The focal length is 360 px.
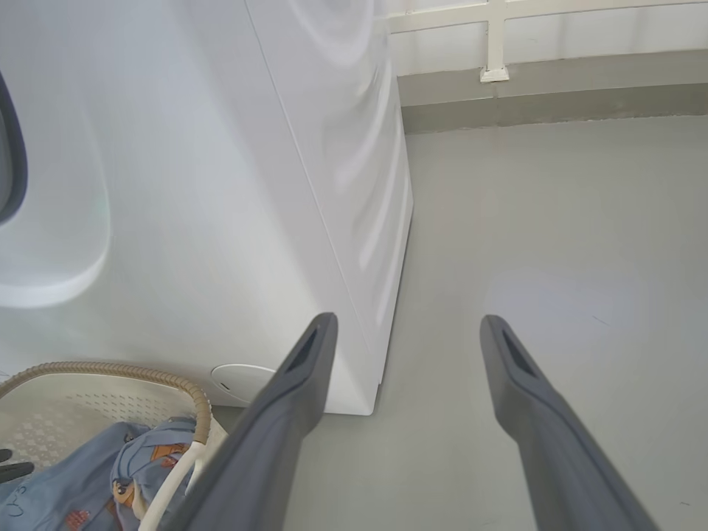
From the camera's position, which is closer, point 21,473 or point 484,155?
point 21,473

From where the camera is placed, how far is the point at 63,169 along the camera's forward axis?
0.238 metres

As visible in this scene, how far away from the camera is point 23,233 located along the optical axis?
0.299 meters

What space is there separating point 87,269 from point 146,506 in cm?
19.9

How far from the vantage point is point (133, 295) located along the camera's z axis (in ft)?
0.973

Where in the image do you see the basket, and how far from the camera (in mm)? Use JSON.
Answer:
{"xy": [110, 369], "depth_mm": 386}

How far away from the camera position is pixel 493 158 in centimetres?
75.5

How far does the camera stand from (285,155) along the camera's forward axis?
219mm

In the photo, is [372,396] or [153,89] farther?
[372,396]

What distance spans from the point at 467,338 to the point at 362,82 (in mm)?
323

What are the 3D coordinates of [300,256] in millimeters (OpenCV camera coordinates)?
(-34, -6, 240)

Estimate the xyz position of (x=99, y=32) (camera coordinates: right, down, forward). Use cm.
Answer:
(-10.2, -9.3, 15.3)

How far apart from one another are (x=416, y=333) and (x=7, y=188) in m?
0.413

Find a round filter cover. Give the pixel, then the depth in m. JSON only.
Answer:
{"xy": [243, 380], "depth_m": 0.379}

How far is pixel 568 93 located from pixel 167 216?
863 mm

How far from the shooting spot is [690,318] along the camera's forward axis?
1.299 ft

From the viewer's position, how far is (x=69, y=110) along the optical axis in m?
0.204

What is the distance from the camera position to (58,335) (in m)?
0.382

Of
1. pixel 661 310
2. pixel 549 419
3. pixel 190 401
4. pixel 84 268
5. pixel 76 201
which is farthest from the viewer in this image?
pixel 661 310
